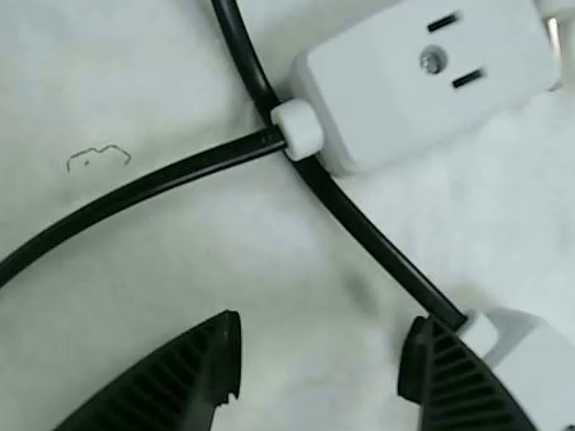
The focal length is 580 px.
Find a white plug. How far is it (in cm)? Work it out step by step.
Location: (458, 52)
Opposite edges: (320, 119), (538, 13)
Span in pixels = sqrt((538 - 320)^2 + (119 - 13)^2) = 242 px
Actual span ≈ 5.0 cm
Depth = focal length * actual span / span in pixels = 580 * 5.0 / 242 = 12.0 cm
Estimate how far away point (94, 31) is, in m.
0.130
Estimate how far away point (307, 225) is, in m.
0.137
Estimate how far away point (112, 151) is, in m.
0.131
